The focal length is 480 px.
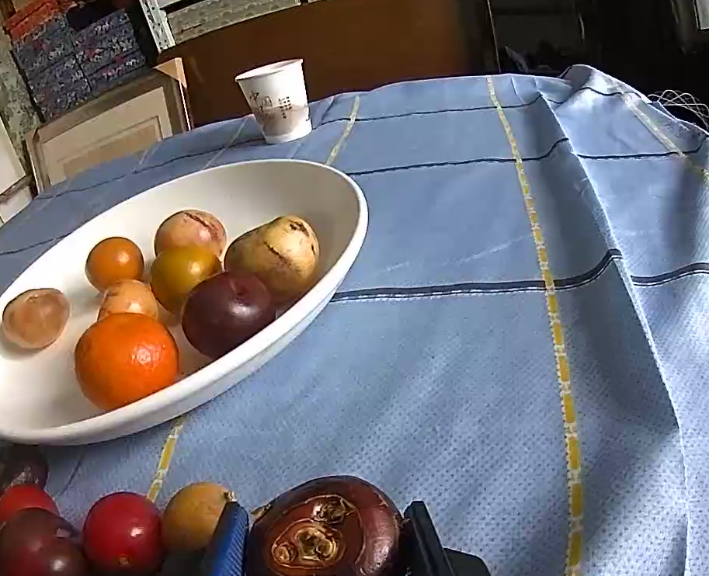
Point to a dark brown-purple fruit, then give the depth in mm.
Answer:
(324, 564), 94 mm

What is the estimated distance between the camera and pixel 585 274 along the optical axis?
8.54 inches

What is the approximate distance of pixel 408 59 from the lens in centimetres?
118.3

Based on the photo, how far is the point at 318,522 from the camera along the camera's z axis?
10.2 cm

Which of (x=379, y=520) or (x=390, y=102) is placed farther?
(x=390, y=102)

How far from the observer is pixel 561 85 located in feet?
1.668

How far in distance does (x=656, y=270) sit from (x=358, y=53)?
1174mm

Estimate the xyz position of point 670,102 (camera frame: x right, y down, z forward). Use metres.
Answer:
(0.818, -0.538, 0.996)

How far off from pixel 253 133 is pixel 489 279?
1.397 feet

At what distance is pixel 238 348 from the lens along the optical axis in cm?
16.9

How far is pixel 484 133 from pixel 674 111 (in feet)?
3.300

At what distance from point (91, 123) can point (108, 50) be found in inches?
10.86

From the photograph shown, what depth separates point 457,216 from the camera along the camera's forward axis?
0.957 feet

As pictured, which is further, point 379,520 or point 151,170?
point 151,170

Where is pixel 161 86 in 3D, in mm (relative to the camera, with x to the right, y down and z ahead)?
(-545, -623, 1249)

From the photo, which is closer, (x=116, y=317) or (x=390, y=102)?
(x=116, y=317)

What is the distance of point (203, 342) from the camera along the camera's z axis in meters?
0.188

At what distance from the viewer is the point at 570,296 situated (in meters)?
0.210

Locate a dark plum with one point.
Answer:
[227, 312]

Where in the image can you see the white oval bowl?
(309, 207)
